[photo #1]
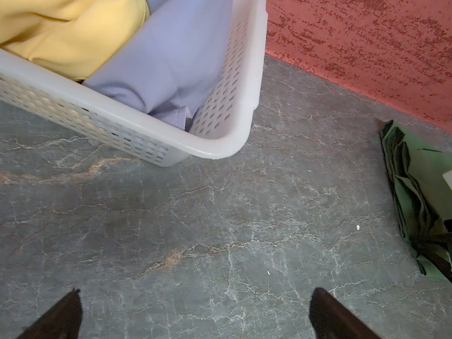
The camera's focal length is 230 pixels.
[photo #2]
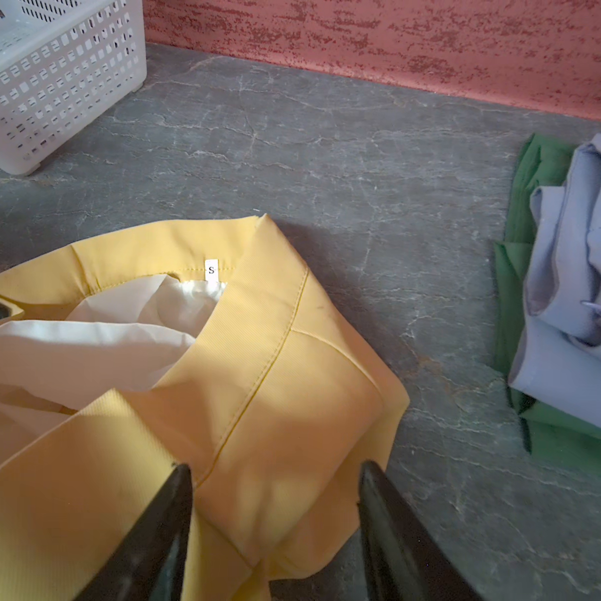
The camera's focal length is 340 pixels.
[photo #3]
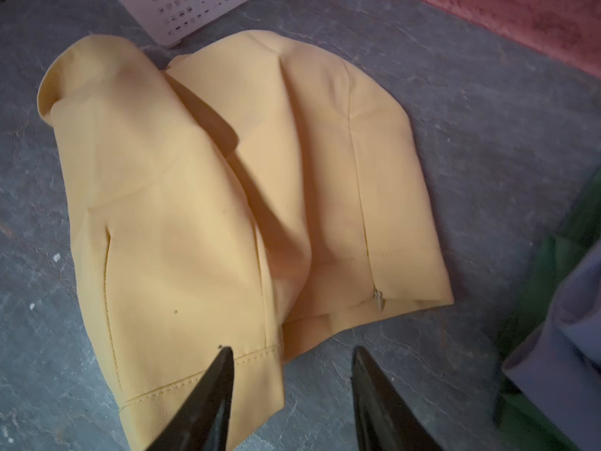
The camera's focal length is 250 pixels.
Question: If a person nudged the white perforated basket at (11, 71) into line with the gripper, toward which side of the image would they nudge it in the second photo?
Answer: Right.

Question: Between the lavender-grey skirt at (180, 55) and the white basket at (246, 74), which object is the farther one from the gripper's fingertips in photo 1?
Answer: The white basket.

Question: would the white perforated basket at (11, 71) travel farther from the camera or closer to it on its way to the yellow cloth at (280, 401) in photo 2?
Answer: Closer.

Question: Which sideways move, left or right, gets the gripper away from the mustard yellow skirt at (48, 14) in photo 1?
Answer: Right.

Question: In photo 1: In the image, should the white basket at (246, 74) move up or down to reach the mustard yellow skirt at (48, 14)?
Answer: Up.

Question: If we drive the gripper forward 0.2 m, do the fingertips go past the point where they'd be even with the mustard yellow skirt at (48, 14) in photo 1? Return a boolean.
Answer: True

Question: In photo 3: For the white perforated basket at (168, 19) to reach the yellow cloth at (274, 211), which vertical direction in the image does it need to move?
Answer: Down.

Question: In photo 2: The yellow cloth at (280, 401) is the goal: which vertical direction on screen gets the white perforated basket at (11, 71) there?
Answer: Down.

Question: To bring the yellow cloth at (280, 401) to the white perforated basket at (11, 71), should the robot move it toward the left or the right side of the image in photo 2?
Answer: Left.

